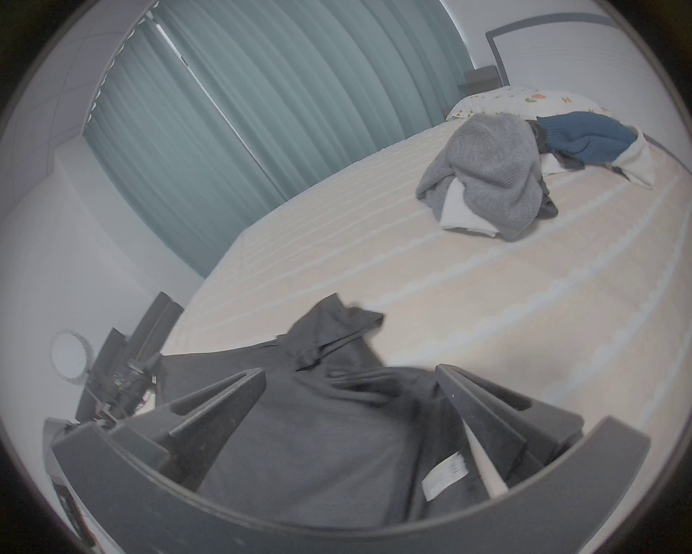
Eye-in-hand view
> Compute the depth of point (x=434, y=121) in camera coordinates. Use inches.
39 in, roughly.
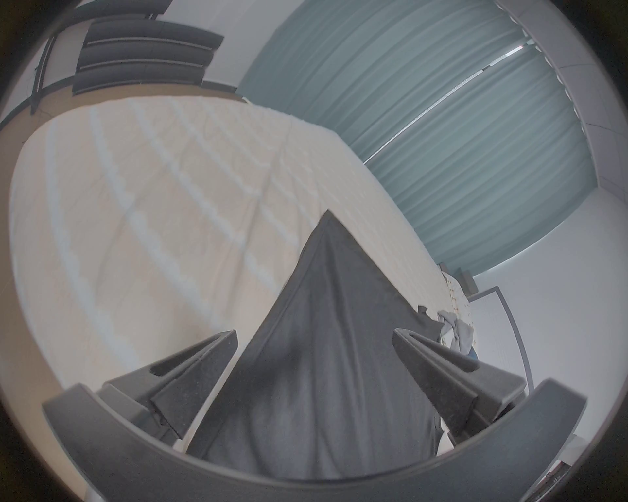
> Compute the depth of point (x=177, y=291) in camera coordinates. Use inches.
5 in, roughly.
